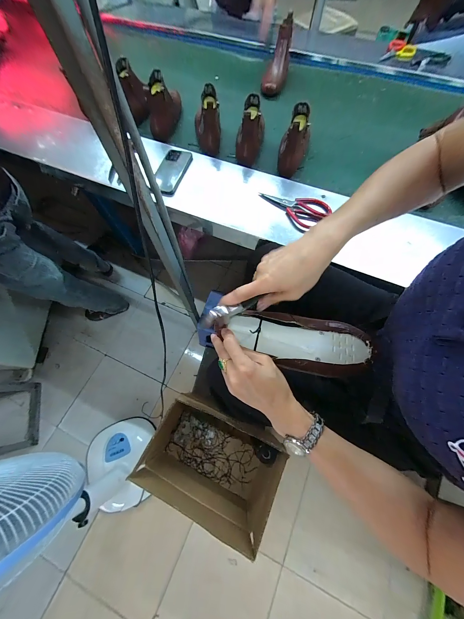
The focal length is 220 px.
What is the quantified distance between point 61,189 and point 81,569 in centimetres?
201.2

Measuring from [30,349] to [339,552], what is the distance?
165.5cm

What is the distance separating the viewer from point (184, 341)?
126.3cm

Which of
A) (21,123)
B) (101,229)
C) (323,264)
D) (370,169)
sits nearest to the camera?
(323,264)

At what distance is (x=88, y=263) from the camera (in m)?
1.18

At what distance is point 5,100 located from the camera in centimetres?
83.2

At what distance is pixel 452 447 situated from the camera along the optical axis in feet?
0.53

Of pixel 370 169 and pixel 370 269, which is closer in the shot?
pixel 370 269

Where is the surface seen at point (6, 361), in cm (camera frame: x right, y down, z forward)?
(-99.3, 22.9, 94.8)

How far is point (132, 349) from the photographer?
125.1 centimetres

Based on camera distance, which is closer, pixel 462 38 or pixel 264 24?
pixel 462 38

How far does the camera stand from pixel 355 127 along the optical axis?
30.63 inches

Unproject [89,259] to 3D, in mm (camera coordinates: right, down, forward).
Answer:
(-771, -268, 1164)

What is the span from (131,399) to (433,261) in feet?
4.21

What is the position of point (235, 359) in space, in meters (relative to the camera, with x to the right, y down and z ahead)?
(0.005, 0.063, 0.272)

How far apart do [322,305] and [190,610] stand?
1305 mm

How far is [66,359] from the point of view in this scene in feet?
3.98

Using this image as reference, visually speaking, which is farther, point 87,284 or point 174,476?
point 87,284

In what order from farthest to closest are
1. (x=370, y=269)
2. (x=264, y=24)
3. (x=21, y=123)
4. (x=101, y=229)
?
(x=101, y=229)
(x=264, y=24)
(x=21, y=123)
(x=370, y=269)

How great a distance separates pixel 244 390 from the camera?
27.3 centimetres

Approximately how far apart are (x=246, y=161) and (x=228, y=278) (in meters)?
0.81

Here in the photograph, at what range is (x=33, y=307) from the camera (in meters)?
1.00

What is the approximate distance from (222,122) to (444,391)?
4.212 feet
